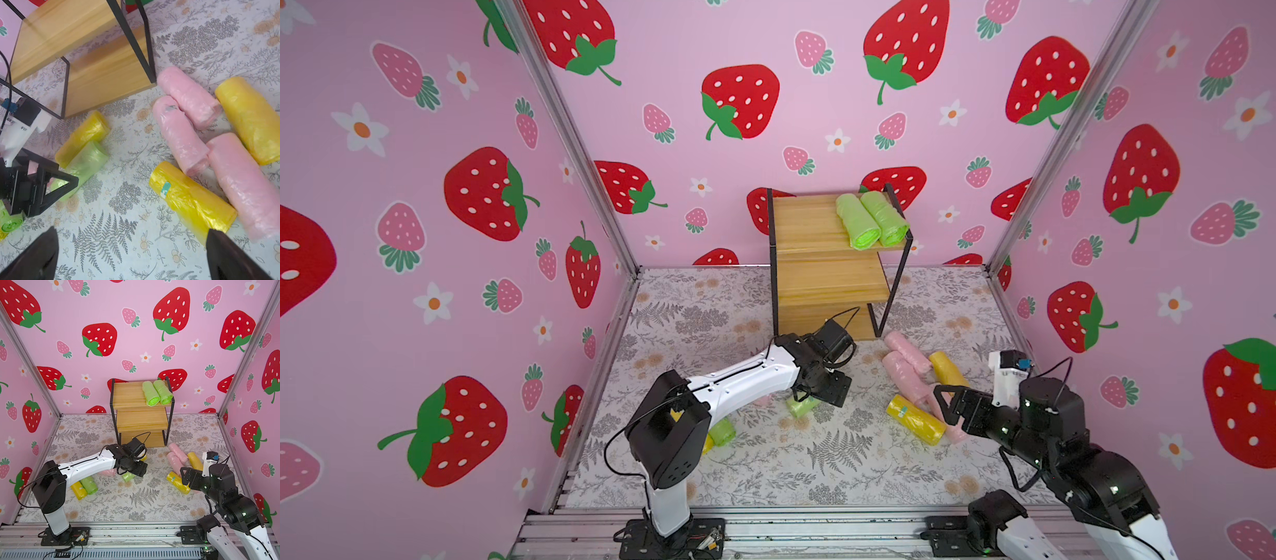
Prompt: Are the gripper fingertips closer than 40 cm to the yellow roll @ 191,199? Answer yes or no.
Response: Yes

